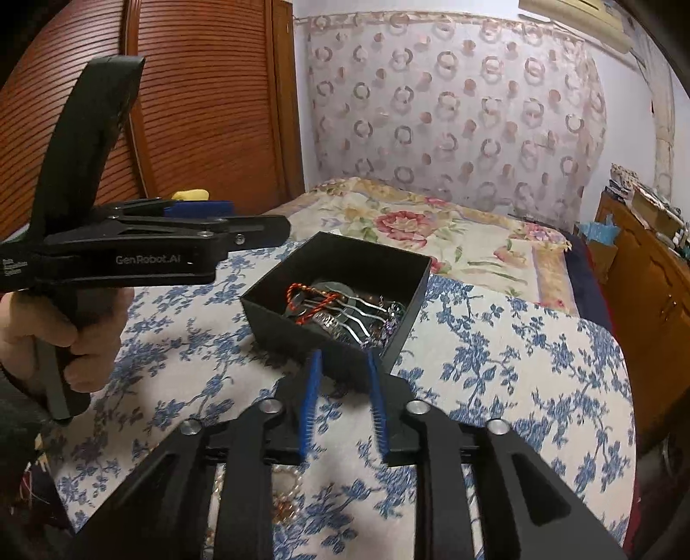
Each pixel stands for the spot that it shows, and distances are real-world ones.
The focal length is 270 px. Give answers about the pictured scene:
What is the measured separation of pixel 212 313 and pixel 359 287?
171 millimetres

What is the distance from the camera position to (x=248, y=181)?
3.518 feet

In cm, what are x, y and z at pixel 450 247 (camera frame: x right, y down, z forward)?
(38.9, -15.8, 91.2)

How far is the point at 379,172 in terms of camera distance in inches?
77.23

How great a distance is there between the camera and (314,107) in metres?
1.813

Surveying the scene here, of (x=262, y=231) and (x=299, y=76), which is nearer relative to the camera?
(x=262, y=231)

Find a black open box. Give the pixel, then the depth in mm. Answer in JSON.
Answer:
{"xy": [328, 259], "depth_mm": 298}

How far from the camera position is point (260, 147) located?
3.475ft

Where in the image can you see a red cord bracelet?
[302, 297]

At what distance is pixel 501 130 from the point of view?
134.1cm

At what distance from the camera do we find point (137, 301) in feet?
0.992

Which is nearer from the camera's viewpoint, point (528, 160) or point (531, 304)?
point (531, 304)

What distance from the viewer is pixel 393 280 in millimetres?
269

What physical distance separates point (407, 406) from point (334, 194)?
1277 millimetres

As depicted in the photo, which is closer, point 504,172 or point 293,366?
point 293,366

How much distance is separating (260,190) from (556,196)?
196.7cm

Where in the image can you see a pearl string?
(285, 487)

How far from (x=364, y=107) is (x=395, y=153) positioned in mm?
442

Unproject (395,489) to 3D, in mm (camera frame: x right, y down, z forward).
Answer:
(34, 132, 138)

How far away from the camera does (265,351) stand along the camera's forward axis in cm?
23.7
